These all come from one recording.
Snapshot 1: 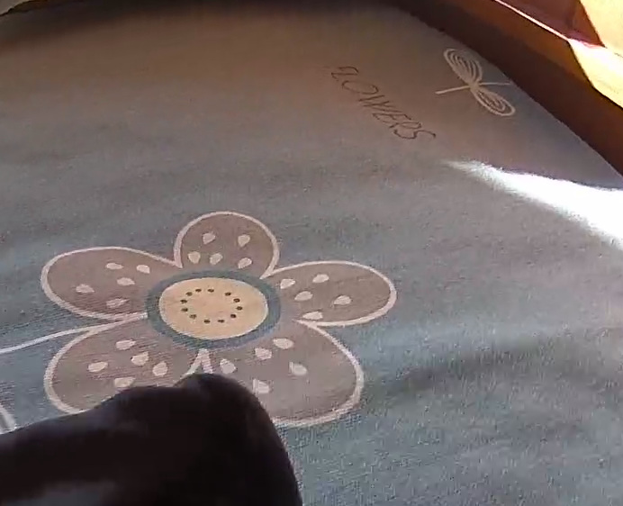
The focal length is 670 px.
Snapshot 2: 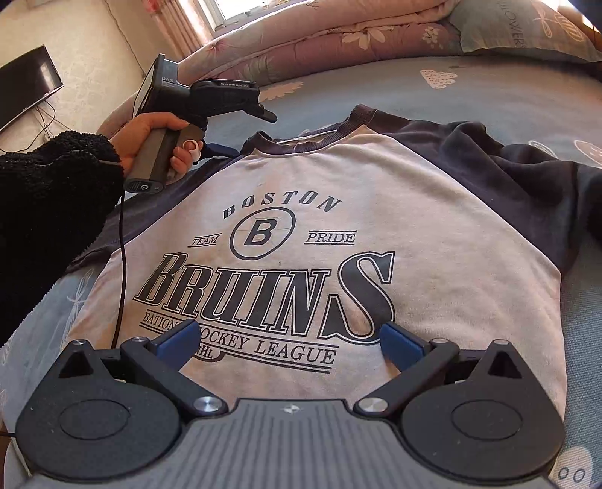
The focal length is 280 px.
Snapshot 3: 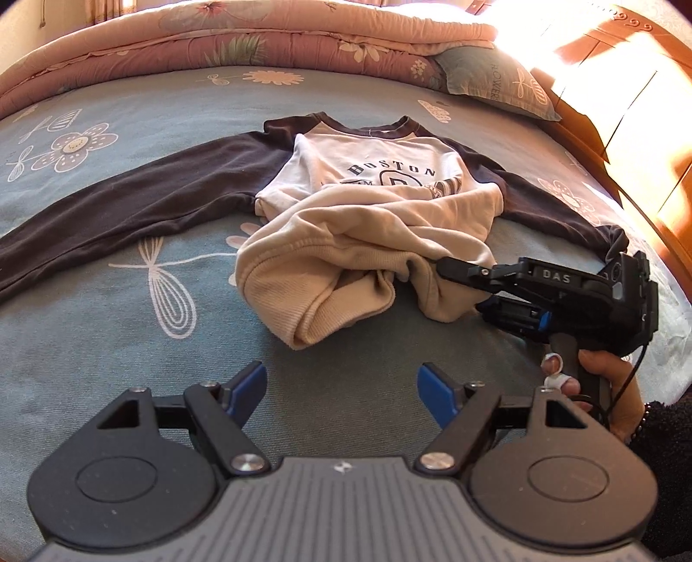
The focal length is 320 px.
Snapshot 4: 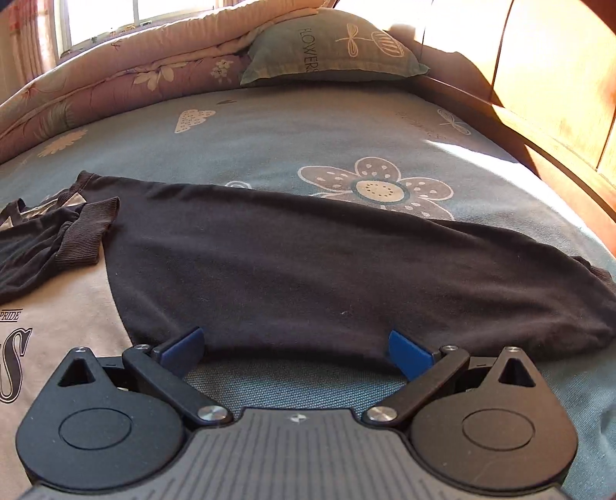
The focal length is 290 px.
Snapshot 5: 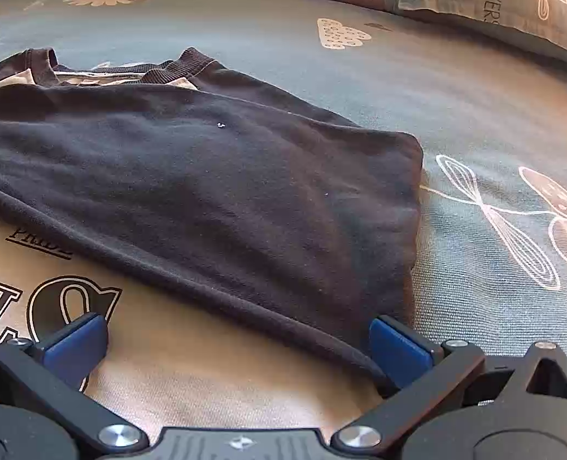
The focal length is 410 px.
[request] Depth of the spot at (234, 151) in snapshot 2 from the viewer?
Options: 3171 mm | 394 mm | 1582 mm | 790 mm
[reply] 394 mm
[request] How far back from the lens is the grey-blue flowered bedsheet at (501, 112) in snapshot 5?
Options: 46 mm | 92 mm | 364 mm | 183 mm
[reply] 364 mm
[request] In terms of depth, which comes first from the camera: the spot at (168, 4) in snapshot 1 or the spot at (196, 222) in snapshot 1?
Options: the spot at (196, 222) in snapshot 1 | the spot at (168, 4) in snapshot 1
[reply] the spot at (196, 222) in snapshot 1
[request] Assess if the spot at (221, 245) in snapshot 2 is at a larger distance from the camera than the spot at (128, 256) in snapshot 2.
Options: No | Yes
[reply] No
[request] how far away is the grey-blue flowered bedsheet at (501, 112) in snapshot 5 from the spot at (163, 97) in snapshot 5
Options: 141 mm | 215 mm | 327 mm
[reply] 327 mm
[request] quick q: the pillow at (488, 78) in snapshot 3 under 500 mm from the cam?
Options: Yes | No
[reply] No
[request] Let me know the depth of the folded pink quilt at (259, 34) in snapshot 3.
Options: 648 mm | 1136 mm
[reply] 648 mm
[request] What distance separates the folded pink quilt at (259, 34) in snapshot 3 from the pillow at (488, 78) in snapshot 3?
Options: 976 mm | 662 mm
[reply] 662 mm
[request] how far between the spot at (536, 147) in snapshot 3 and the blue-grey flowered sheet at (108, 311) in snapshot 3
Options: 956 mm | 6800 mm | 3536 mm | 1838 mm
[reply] 956 mm
